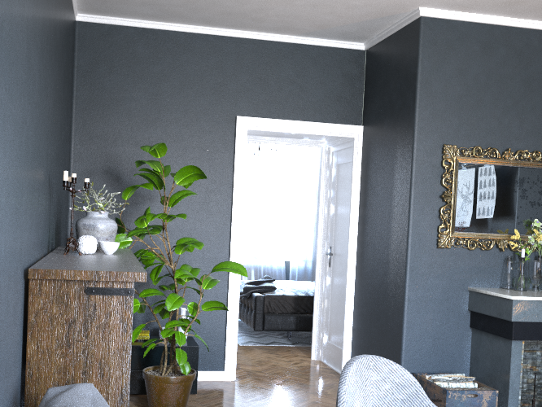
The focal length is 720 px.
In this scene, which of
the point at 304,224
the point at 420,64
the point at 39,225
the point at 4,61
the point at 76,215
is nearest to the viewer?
the point at 4,61

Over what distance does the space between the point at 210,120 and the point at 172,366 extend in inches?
87.4

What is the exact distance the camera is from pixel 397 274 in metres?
5.50

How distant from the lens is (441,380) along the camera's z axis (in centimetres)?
504

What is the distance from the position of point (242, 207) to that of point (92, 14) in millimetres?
1997

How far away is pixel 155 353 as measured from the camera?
5.53 meters

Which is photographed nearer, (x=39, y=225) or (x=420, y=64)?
(x=39, y=225)

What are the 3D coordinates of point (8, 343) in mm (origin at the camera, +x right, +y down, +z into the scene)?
(-879, 470, 2375)

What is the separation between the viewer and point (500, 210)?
5.50 meters

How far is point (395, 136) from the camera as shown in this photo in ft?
18.7

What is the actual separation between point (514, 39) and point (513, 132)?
695 millimetres

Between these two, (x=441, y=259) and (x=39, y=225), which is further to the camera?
(x=441, y=259)

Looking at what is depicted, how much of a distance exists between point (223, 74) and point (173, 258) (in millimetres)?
1620

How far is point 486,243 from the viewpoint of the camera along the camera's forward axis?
5.46m

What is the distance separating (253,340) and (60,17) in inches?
195

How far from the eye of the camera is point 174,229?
6098 millimetres

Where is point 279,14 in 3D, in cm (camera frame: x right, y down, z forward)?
(6, -146, 569)

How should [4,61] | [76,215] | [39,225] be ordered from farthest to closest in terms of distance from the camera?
[76,215] → [39,225] → [4,61]

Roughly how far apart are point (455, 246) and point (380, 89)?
1510 mm

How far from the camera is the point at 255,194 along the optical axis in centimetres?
1087

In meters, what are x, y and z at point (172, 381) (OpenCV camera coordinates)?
(-0.67, 1.21, 4.84)

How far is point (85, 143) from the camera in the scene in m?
5.94

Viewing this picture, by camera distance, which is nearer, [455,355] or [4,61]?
[4,61]
